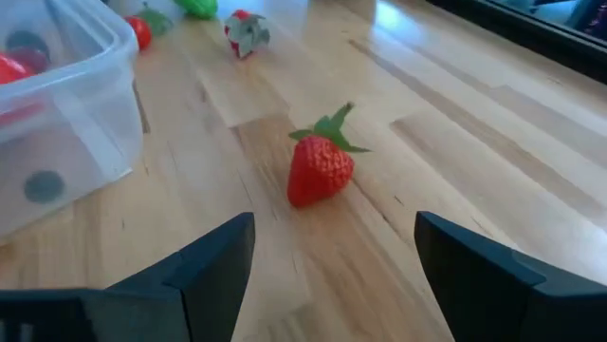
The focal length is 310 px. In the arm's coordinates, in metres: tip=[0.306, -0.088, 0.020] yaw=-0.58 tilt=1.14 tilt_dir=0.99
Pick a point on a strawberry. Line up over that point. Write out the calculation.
Strawberry: at (323, 162)
Spot straight below the gripper: (333, 268)
Gap right in the picture ≈ -0.004 m
Gap up in the picture ≈ 0.036 m
Picture right, in the arm's axes = (cos(yaw), sin(yaw)) = (cos(-0.58), sin(-0.58)) = (0.836, -0.548)
Picture up, in the arm's axes = (-sin(yaw), cos(yaw)) = (0.548, 0.836)
Move = gap right × picture right + gap up × picture up = -0.004 × (0.836, -0.548) + 0.036 × (0.548, 0.836) = (0.016, 0.032) m
New position = tip + move = (0.306, -0.088) + (0.016, 0.032) = (0.322, -0.056) m
Distance to move = √(0.016² + 0.032²) = 0.036 m
Lined up before the move (within 0.02 m)? 0.036 ≥ 0.02, so no
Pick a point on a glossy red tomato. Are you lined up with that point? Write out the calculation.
Glossy red tomato: at (144, 32)
Spot straight below the gripper: (333, 268)
Gap right in the picture ≈ -0.150 m
Gap up in the picture ≈ 0.198 m
Picture right, in the arm's axes = (cos(yaw), sin(yaw)) = (cos(-0.58), sin(-0.58)) = (0.836, -0.548)
Picture up, in the arm's axes = (-sin(yaw), cos(yaw)) = (0.548, 0.836)
Move = gap right × picture right + gap up × picture up = -0.150 × (0.836, -0.548) + 0.198 × (0.548, 0.836) = (-0.017, 0.248) m
New position = tip + move = (0.306, -0.088) + (-0.017, 0.248) = (0.289, 0.160) m
Distance to move = √((-0.017)² + 0.248²) = 0.249 m
Lined up (within 0.02 m)? 0.249 ≥ 0.02, so no
